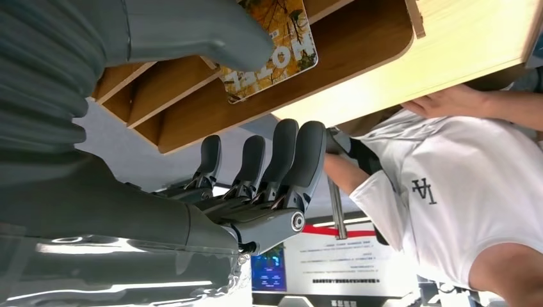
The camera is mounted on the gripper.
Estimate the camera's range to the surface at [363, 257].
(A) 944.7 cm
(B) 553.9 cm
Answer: B
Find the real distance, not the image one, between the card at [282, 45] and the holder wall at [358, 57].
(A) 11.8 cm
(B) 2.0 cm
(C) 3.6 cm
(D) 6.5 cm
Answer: C
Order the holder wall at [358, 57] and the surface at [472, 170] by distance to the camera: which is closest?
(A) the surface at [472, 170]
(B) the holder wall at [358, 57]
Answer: B
